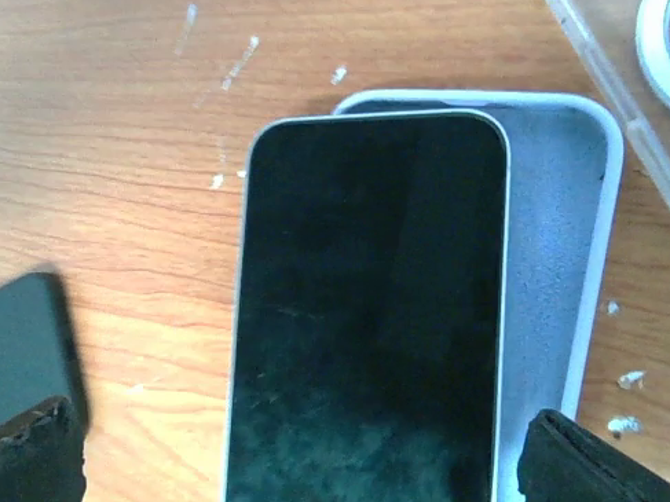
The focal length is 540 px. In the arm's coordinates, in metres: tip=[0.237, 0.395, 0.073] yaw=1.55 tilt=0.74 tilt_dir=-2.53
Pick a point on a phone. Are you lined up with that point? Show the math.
Phone: at (362, 424)
Spot straight below the gripper: (388, 389)
Gap right in the picture ≈ -0.007 m
Gap up in the picture ≈ -0.009 m
Picture right, in the arm's axes = (cos(yaw), sin(yaw)) = (cos(1.55), sin(1.55)) = (0.021, 1.000)
Picture up, in the arm's axes = (-sin(yaw), cos(yaw)) = (-1.000, 0.021)
Move = gap right × picture right + gap up × picture up = -0.007 × (0.021, 1.000) + (-0.009) × (-1.000, 0.021) = (0.009, -0.007) m
Goal = tip + move = (0.237, 0.395) + (0.009, -0.007) = (0.246, 0.388) m
Length of the move = √(0.009² + (-0.007)²) = 0.011 m
Lined up (within 0.02 m)? 0.011 < 0.02, so yes
